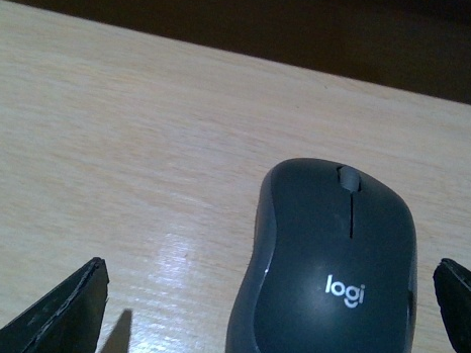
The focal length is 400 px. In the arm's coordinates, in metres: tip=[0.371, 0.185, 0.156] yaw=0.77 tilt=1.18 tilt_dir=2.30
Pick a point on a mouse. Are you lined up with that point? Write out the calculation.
Mouse: pixel (326, 291)
Spot straight below the gripper: (257, 294)
Gap right in the image ≈ 0.018 m
Gap up in the image ≈ 0.000 m
Image right, in the arm's axes = (cos(yaw), sin(yaw)) = (cos(0.77), sin(0.77)) = (0.718, 0.696)
Image up, in the arm's axes = (-sin(yaw), cos(yaw)) = (-0.696, 0.718)
Move = gap right · image right + gap up · image up = 0.018 · (0.718, 0.696) + 0.000 · (-0.696, 0.718) = (0.013, 0.013) m
Target = tip + move = (0.371, 0.185) + (0.013, 0.013) = (0.384, 0.198) m
Distance to move = √(0.013² + 0.013²) = 0.018 m
Lined up (within 0.02 m)? 0.018 < 0.02, so yes
